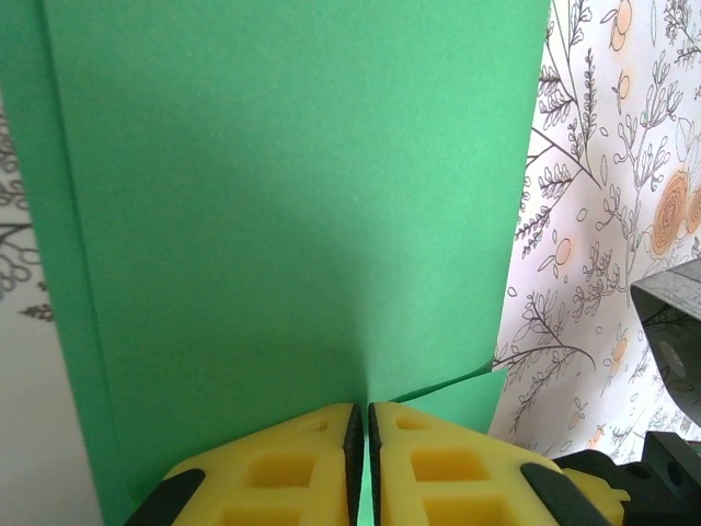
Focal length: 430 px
> Where's the plain bright-green paper sheet at 274,186 relative to the claw, left or right?
Left.
> Homework: given the wrist camera view, must the robot's hand move up or down to point directly at the plain bright-green paper sheet at 274,186?
Up.
> how far away is the plain bright-green paper sheet at 274,186 from the camera in this shot
0.067 m.
